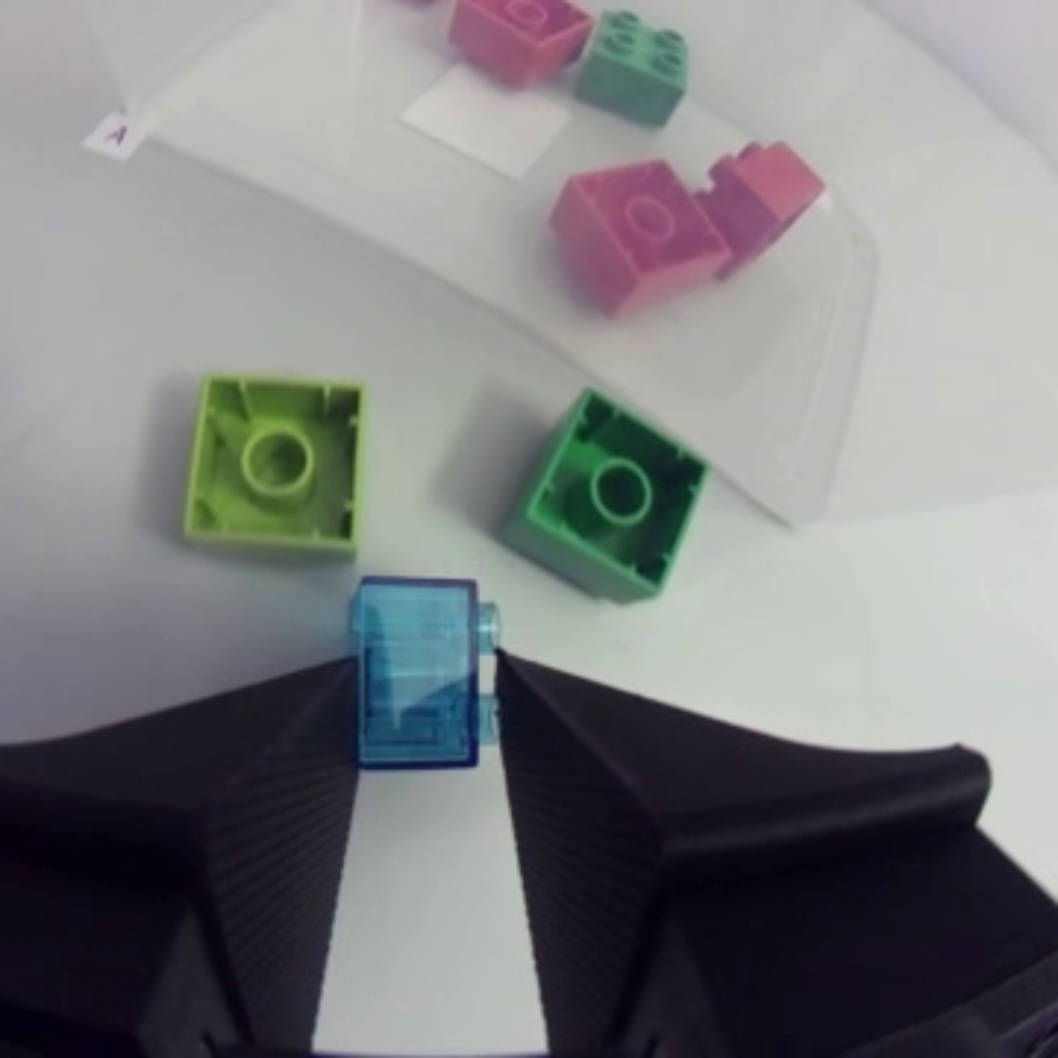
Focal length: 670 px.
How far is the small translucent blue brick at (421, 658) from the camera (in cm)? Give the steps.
True size ≈ 3.1 cm
Edge pixels: (421, 580), (421, 768)
Size in the image = 768 − 580 = 188 px
Depth = focal length × true size ÷ size in the image = 670 × 3.1 ÷ 188 = 11.0 cm
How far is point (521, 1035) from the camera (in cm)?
11.3
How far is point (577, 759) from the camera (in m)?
0.062
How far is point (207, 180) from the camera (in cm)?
15.7
